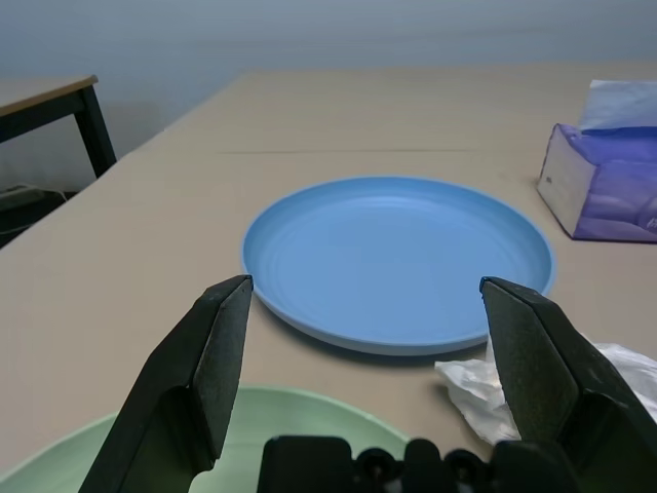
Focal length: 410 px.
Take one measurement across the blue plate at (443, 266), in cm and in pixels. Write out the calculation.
Real span: about 18.0 cm
Endpoints: (243, 266), (553, 266)
Span in the image = 553 - 243 = 310 px
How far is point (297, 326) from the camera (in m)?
0.213
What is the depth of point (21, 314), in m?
0.257
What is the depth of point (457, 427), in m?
0.171
